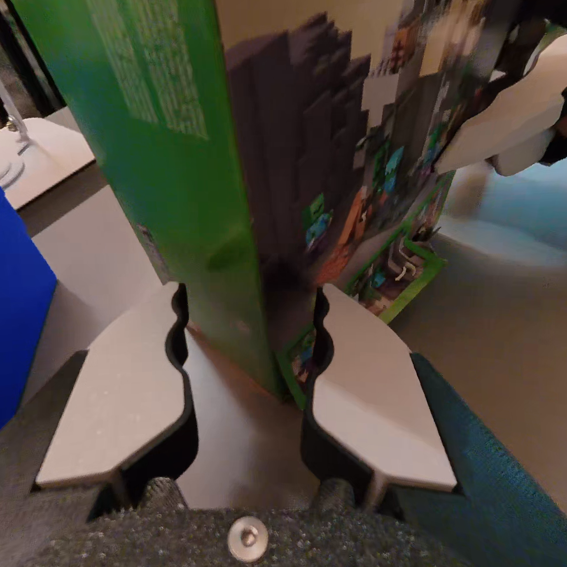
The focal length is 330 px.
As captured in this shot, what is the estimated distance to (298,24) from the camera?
0.249ft

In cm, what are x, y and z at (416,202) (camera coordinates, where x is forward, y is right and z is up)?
(20.4, 7.4, 4.4)

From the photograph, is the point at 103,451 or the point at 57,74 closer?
the point at 103,451

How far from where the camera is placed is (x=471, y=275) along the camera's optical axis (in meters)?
0.26

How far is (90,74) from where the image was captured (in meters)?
0.10

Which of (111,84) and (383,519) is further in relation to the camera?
(111,84)

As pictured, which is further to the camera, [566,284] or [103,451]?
[566,284]

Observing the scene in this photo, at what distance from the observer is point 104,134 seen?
0.12 metres

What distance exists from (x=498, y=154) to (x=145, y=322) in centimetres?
20.9

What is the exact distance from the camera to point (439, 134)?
0.587 ft

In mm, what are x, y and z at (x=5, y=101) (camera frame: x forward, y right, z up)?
(356, -308, 198)

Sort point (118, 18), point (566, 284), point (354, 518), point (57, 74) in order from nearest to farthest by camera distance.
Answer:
point (354, 518), point (118, 18), point (57, 74), point (566, 284)

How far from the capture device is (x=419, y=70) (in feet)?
0.43

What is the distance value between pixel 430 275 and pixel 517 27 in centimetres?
16.0

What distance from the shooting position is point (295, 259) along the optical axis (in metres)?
0.12

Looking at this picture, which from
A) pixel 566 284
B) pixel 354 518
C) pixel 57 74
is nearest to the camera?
pixel 354 518

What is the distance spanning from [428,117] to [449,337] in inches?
5.34

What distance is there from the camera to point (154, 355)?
0.276ft

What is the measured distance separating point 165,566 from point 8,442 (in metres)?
0.04

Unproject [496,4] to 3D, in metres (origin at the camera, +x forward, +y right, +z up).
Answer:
(0.158, 0.087, 0.114)

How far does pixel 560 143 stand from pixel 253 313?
20.1 cm

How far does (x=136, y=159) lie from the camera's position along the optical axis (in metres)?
0.11
